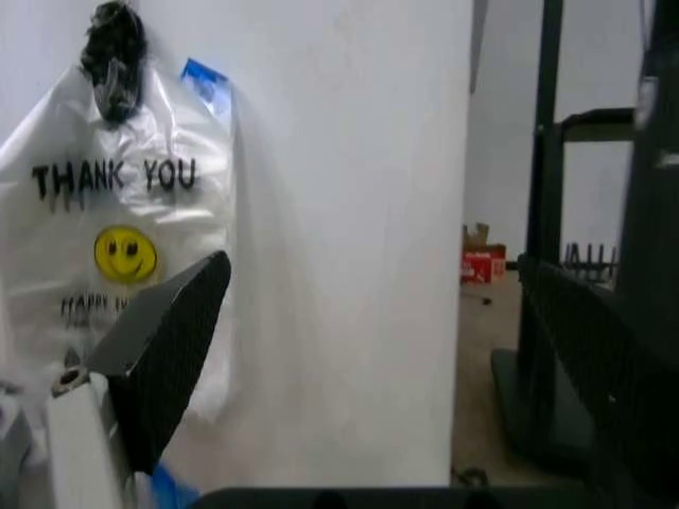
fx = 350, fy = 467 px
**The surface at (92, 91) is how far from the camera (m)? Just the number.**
0.465

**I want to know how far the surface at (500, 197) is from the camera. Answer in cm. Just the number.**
236.4

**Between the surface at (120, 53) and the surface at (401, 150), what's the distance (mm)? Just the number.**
399

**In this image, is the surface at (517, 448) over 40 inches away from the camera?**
No

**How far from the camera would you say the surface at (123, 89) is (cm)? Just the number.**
46.3

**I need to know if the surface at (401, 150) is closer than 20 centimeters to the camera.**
No

